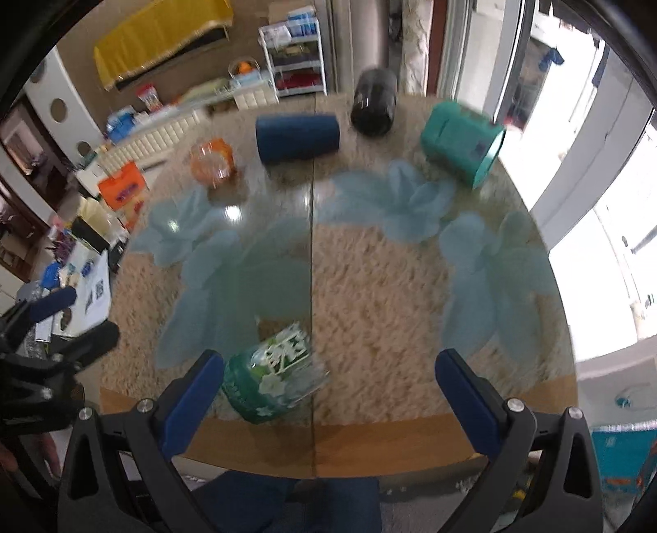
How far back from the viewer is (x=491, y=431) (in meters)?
0.060

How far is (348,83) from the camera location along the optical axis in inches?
47.69

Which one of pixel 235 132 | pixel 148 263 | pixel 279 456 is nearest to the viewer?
pixel 279 456

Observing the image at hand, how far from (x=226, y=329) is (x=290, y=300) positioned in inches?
3.03

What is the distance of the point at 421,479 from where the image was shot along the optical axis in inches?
26.91

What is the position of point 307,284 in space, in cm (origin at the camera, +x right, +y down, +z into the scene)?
(-2.4, 0.6, 26.3)

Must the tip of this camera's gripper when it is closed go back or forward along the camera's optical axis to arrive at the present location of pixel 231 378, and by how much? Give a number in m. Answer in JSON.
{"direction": "forward", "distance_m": 0.041}

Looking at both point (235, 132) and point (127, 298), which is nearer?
point (127, 298)

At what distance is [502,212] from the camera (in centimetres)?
28.4

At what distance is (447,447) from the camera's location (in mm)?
182

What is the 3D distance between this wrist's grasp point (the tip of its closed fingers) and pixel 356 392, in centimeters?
11.1

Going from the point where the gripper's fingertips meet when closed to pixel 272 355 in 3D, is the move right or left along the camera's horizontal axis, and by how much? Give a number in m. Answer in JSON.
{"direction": "left", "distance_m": 0.044}

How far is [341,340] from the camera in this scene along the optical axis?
0.237 metres

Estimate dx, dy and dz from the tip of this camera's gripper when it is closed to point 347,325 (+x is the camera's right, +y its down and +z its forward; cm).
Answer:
(1.5, 0.8, 11.3)

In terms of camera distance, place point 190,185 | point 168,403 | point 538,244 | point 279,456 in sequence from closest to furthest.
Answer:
point 168,403, point 279,456, point 538,244, point 190,185

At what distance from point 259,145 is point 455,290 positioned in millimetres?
302

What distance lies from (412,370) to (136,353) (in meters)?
0.329

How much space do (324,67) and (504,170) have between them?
138.8 centimetres

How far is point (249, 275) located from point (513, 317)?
303 millimetres

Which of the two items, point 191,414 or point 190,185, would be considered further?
point 190,185

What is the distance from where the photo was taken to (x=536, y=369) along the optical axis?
0.650 feet

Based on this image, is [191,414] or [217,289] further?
[217,289]

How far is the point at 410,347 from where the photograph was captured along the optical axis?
22.7cm

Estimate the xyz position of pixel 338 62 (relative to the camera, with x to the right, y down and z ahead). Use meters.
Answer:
(0.042, -1.317, 1.107)

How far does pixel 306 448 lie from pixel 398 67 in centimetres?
180.5

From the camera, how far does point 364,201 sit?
30.4cm

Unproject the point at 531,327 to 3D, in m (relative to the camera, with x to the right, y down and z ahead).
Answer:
(0.230, 0.056, 0.218)
